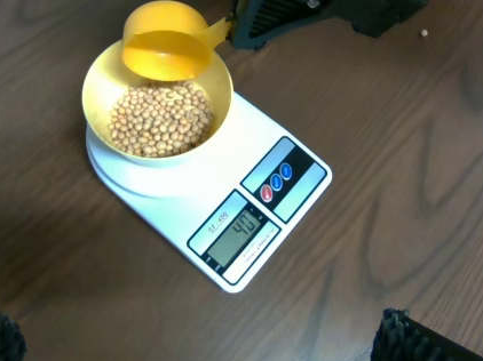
To be level with the bright yellow scoop, the gripper must still advance 20.1 centimeters.
To be level with the white scale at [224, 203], the gripper must still advance 22.6 centimeters.
To be level with the display, the gripper must still advance 20.7 centimeters.
